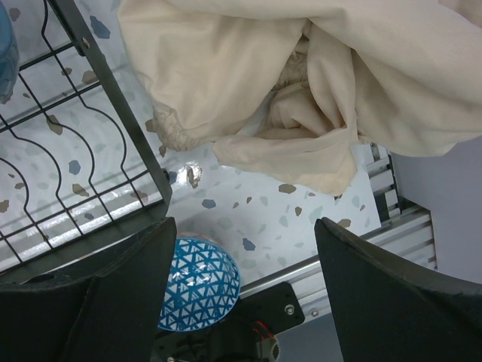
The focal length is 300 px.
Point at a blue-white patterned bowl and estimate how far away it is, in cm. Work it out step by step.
Pixel: (205, 283)
Endpoints: (193, 329), (213, 243)
Span in the image = sqrt((213 - 193)^2 + (329 - 243)^2) = 88 px
Real span: about 9.8 cm
Distance from the camera = focal length * real span / span in the image = 300 * 9.8 / 88 = 33.4 cm
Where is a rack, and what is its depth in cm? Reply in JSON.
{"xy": [96, 203], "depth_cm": 32.4}
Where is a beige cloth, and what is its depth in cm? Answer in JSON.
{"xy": [395, 65], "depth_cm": 17.2}
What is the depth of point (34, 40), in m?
0.266
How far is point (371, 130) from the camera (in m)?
0.258
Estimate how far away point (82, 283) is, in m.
0.068
